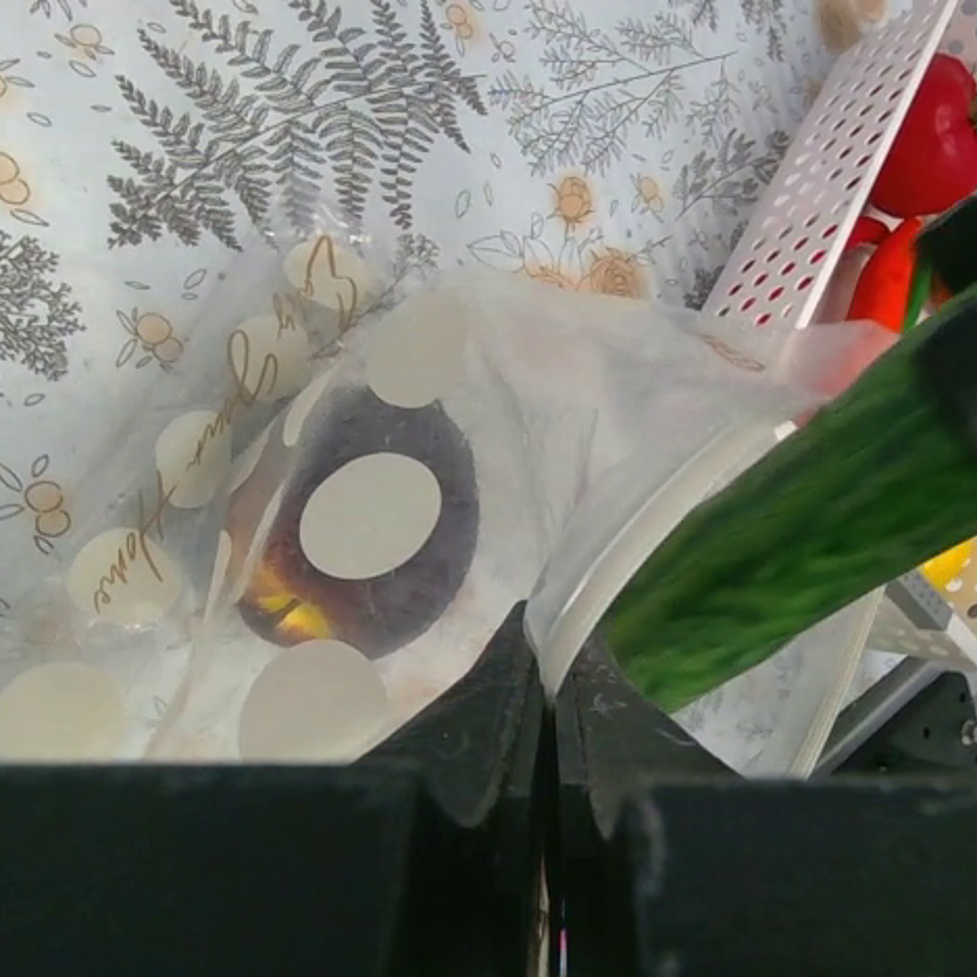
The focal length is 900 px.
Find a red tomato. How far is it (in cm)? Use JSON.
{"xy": [942, 161], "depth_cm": 43.7}
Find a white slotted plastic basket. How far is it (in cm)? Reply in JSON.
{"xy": [880, 78], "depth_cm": 42.4}
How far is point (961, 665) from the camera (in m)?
0.418
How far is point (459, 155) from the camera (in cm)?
34.8
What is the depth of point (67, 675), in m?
0.260
